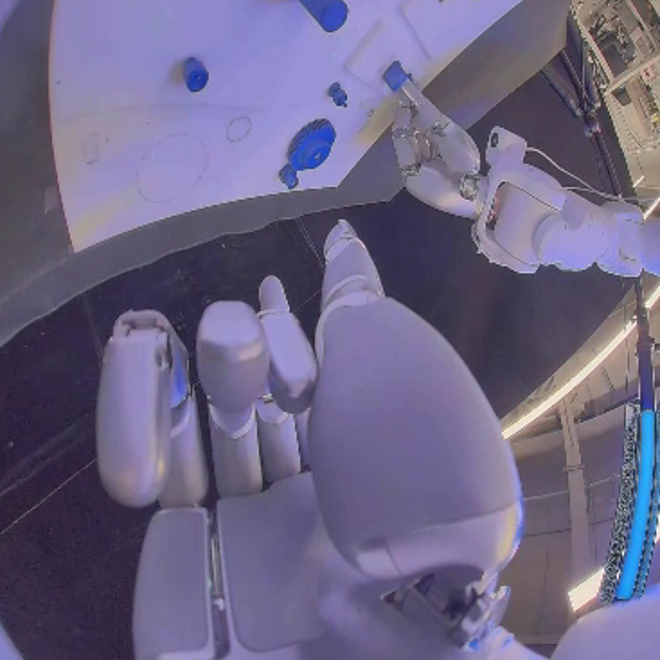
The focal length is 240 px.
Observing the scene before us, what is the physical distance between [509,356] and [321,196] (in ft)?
3.446

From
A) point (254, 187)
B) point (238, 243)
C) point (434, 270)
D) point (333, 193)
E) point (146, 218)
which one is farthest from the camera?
point (434, 270)

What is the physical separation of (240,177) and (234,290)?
570 millimetres

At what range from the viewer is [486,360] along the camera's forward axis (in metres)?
0.977

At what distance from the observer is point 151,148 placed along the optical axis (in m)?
0.131

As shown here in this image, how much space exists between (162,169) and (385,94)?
0.250m

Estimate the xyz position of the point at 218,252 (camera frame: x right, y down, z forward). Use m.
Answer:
(-0.362, -0.198, 0.725)

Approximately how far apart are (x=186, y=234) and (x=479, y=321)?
1.074 m

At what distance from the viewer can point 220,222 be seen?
11.16 inches

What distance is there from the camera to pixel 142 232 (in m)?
0.196

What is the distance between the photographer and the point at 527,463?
198.8 cm

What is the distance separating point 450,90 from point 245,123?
13.99 inches

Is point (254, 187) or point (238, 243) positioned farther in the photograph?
point (238, 243)

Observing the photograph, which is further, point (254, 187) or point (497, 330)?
point (497, 330)

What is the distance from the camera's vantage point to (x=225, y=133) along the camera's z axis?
17.2 centimetres

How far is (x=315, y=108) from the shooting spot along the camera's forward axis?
0.212 m

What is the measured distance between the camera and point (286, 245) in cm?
88.3

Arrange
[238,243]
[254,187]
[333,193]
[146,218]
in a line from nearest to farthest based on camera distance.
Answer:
[146,218] → [254,187] → [333,193] → [238,243]

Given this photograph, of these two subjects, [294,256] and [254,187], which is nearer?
[254,187]

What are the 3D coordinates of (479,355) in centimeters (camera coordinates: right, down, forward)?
(68.0, 9.5, 97.8)

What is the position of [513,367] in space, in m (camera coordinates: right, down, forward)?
(0.875, 0.149, 0.954)

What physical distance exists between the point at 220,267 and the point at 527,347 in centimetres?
131.9

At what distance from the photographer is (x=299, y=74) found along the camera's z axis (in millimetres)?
161
